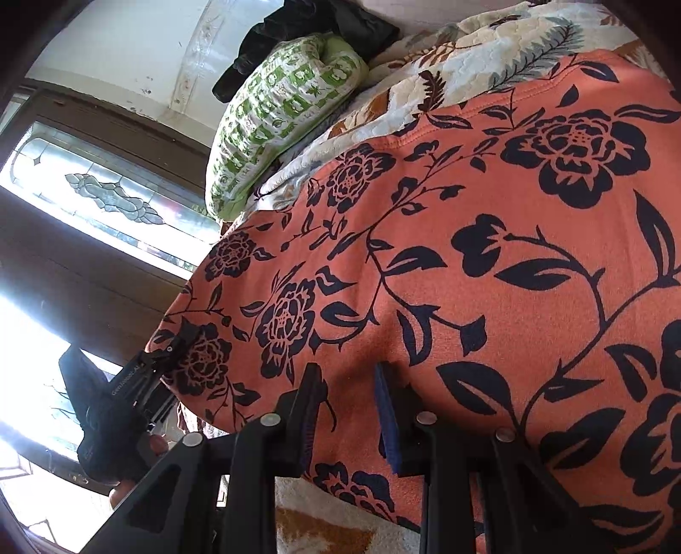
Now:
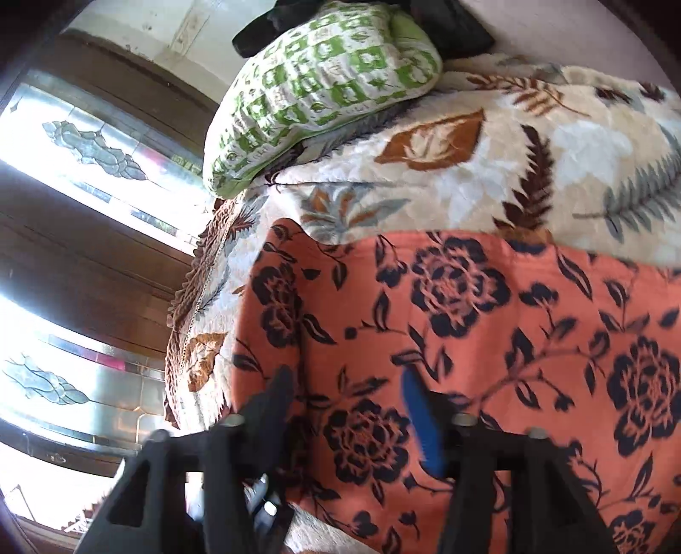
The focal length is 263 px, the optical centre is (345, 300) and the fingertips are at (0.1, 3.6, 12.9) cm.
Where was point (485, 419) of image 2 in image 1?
[374, 244]
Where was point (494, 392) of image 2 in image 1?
[381, 220]
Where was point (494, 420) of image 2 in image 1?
[382, 241]
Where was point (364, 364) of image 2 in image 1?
[290, 261]
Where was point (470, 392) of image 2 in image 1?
[358, 228]
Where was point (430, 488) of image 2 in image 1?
[335, 341]
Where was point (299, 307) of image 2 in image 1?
[253, 247]
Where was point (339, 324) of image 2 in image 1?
[279, 245]
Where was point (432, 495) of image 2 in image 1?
[340, 348]
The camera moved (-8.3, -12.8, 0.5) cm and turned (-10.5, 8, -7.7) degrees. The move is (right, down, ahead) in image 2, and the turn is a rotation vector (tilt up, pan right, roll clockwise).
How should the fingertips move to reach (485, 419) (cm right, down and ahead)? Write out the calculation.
In image 1: (374, 244)
Lens distortion: too large to triangulate
Estimated depth ≈ 12.9 cm
Right of the camera ≈ 8.4 cm
Down from the camera ≈ 7.1 cm
Offset = (right, down, depth) - fingertips = (8.4, 7.1, 12.9) - (0.1, 3.6, 12.9) = (8.3, 3.5, 0.0) cm
If I closed now, would that point be between the fingertips? no
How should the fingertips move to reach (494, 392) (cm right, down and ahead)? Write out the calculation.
In image 1: (381, 220)
Lens distortion: too large to triangulate
Estimated depth ≈ 13.3 cm
Right of the camera ≈ 9.0 cm
Down from the camera ≈ 5.6 cm
Offset = (right, down, depth) - fingertips = (9.0, 5.6, 13.3) - (0.1, 3.6, 12.9) = (8.9, 2.0, 0.4) cm
If I closed now, would that point be between the fingertips? no
